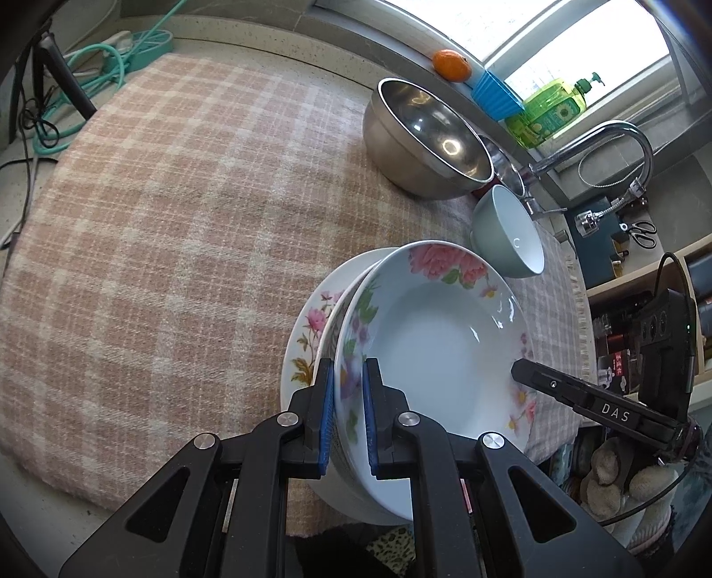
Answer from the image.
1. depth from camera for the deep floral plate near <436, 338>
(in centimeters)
It's roughly 19.0 cm from the lens.
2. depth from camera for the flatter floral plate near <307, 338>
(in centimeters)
It's roughly 14.6 cm from the lens.
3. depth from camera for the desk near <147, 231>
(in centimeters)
It's roughly 14.2 cm from the lens.
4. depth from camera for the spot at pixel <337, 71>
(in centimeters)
It's roughly 34.4 cm from the lens.
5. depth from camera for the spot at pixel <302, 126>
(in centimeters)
It's roughly 22.8 cm from the lens.
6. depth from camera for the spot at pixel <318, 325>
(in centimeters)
It's roughly 15.2 cm from the lens.
